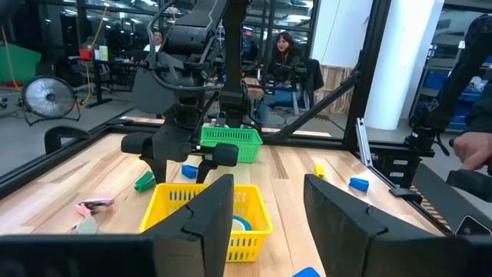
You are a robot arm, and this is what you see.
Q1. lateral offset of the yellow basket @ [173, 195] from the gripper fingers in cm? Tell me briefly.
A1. For the yellow basket @ [173, 195]: 12.2 cm left.

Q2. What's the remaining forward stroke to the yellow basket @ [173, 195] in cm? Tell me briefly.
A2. About 22.5 cm, forward only.

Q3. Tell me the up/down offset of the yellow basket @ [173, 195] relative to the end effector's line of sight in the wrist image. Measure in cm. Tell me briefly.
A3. Should be 14.8 cm down.

